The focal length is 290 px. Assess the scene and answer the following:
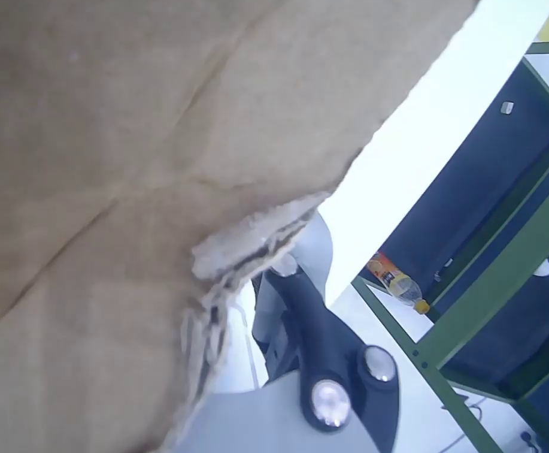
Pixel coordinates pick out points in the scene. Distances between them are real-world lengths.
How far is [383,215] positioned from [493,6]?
124 mm

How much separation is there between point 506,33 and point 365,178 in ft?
0.353

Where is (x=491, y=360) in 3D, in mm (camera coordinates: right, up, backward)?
(462, -286, -672)

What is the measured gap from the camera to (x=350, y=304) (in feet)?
3.397

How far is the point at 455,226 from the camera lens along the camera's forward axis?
3.010ft

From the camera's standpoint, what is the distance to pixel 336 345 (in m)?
0.072

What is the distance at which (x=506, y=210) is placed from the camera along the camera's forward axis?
35.83 inches

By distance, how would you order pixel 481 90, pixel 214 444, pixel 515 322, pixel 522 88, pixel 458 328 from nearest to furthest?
pixel 214 444 < pixel 481 90 < pixel 458 328 < pixel 515 322 < pixel 522 88

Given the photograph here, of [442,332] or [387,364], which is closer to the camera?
[387,364]

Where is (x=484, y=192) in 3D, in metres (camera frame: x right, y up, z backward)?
(0.603, 0.099, -0.893)

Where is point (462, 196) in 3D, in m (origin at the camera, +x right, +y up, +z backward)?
(0.529, 0.086, -0.875)

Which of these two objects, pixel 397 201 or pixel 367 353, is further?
pixel 397 201

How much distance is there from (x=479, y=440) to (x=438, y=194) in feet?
1.887

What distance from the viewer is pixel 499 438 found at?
77.91 inches

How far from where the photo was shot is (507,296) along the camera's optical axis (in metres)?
0.514

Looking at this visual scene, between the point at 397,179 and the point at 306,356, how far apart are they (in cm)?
14.1

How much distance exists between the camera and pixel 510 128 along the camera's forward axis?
82.2 cm

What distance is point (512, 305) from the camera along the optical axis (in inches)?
23.93

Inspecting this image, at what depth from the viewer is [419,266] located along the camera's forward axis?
94.5 centimetres

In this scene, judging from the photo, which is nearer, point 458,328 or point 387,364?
point 387,364

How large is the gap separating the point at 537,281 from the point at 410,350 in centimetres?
28.4

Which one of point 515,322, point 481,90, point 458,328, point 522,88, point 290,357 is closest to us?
point 290,357

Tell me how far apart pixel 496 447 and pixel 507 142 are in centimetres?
75.2
